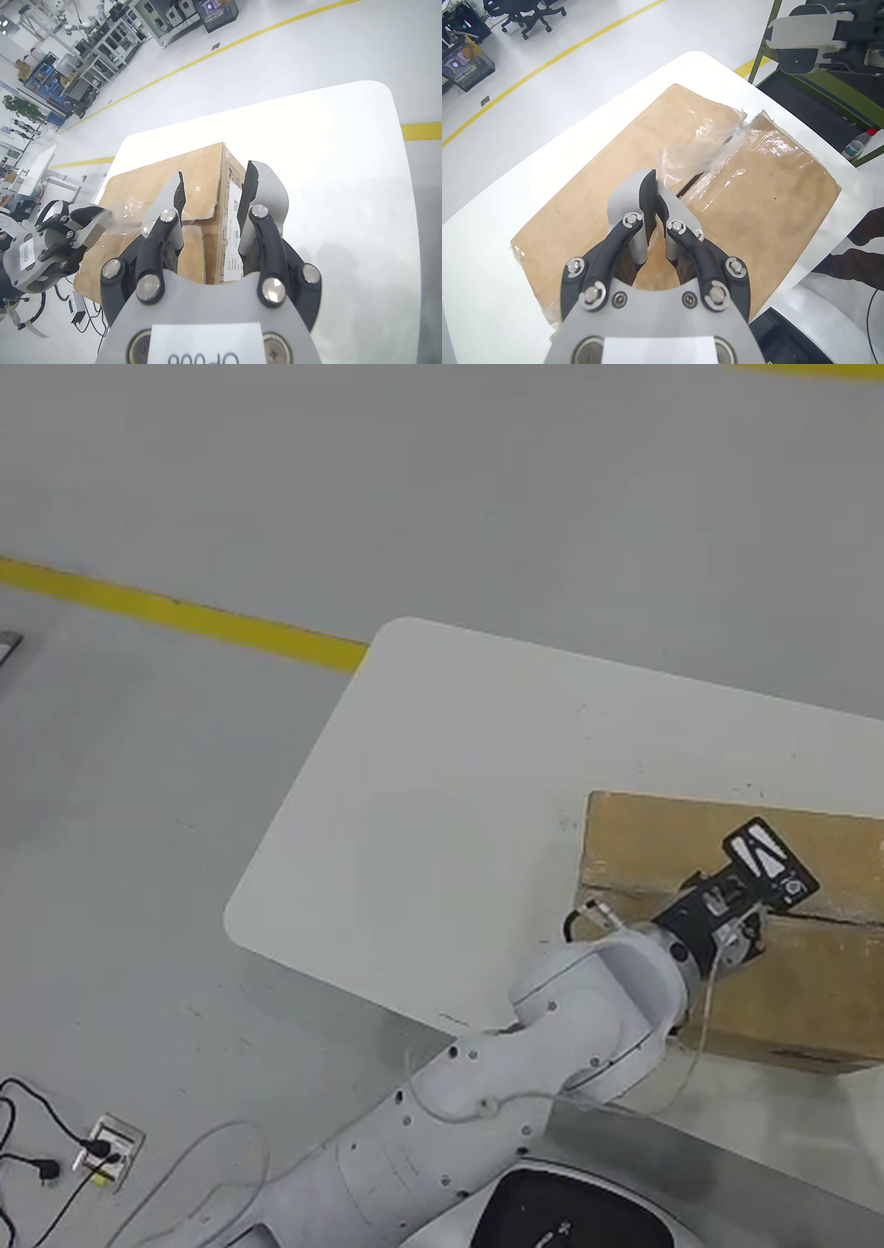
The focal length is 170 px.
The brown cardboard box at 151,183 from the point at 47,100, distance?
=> 6.38 m
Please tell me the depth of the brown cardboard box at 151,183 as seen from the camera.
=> 0.29 m
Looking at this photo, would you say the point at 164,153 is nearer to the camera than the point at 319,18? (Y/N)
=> Y
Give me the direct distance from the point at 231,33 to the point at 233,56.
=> 0.55 m
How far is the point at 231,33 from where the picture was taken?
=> 1.97 m
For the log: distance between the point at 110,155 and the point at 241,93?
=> 1.92 m
